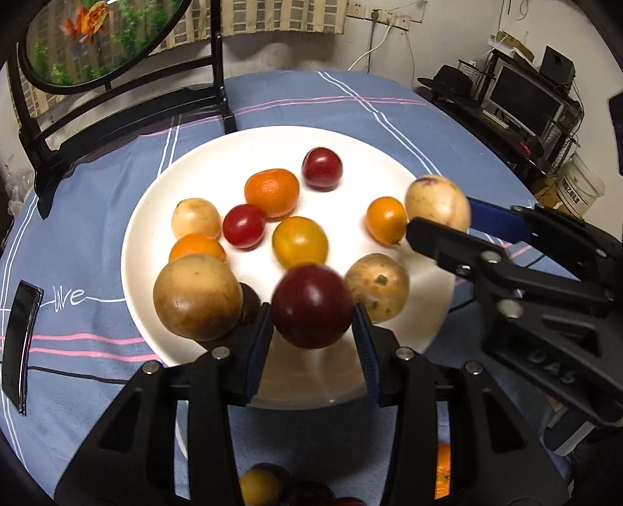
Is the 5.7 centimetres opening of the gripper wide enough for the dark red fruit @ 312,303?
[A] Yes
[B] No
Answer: [A]
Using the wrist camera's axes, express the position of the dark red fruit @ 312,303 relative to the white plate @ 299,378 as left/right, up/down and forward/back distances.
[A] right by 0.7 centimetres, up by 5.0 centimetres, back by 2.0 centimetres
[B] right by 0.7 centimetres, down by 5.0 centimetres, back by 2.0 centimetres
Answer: [A]
